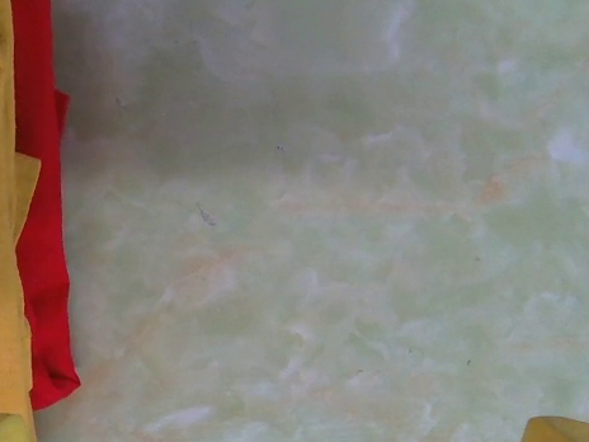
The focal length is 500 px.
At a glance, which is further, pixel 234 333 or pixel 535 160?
pixel 535 160

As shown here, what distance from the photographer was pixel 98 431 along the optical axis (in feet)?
0.662

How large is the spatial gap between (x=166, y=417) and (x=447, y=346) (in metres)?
0.129

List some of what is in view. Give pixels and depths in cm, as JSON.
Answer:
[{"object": "red t-shirt", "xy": [39, 203], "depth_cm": 17.2}]

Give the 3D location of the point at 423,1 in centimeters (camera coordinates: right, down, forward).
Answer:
(6.0, -10.2, 24.1)

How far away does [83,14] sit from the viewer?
21.8 cm

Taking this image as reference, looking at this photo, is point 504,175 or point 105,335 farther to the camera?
point 504,175

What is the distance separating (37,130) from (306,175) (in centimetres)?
11.0

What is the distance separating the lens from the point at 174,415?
0.679ft

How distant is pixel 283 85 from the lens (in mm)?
228

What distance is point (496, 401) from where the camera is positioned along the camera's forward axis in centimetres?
22.8

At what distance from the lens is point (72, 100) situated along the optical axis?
21.3 cm

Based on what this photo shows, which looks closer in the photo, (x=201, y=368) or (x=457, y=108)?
(x=201, y=368)

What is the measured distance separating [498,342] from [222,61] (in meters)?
0.179

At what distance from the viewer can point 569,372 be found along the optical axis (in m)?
0.235

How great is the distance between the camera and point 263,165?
0.223 meters

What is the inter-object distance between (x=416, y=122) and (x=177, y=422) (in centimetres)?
17.2

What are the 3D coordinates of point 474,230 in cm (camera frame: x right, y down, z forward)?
(8.3, 0.5, 23.5)
